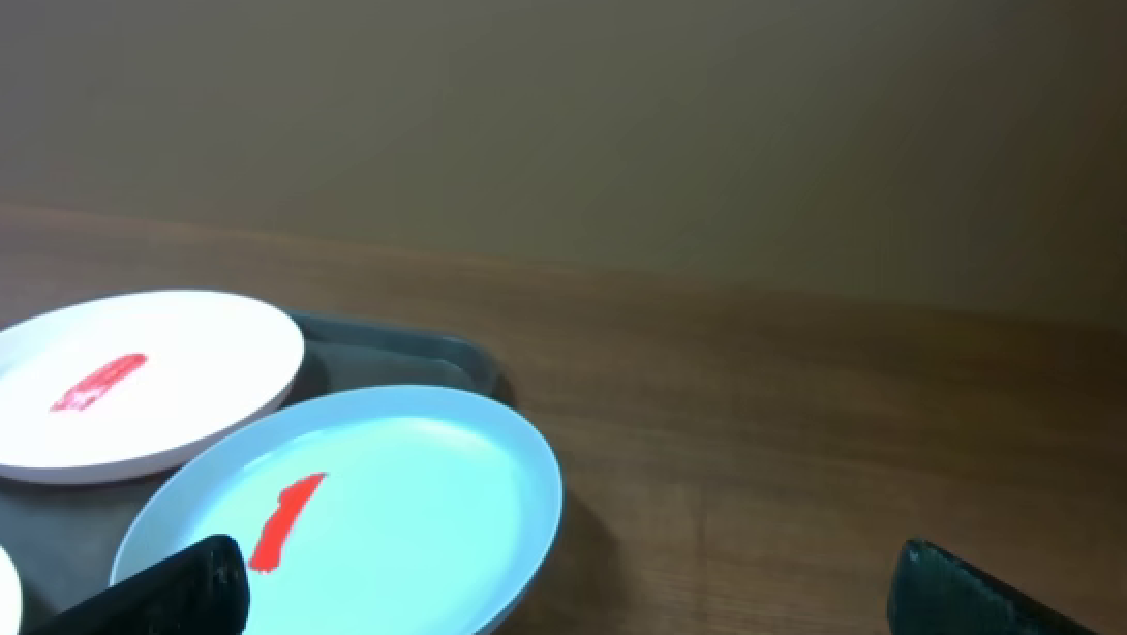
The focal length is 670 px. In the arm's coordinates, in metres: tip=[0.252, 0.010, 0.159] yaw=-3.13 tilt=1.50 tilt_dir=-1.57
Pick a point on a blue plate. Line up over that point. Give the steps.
Blue plate: at (358, 534)
Spot straight below the gripper: below the image
Gap right in the image ≈ -0.081 m
Gap up in the image ≈ 0.155 m
Image right, in the arm's axes = (cos(yaw), sin(yaw)) = (cos(-3.13), sin(-3.13)) = (-1.000, -0.012)
Image up, in the arm's axes = (-sin(yaw), cos(yaw)) = (0.012, -1.000)
Move = gap right * image right + gap up * image up = -0.081 * (-1.000, -0.012) + 0.155 * (0.012, -1.000) = (0.083, -0.154) m
New position = tip + move = (0.252, 0.010) + (0.083, -0.154) = (0.335, -0.144) m
Length of the move = sqrt(0.083^2 + (-0.154)^2) = 0.175 m
Lined up before moving (within 0.02 m)? 0.175 >= 0.02, so no
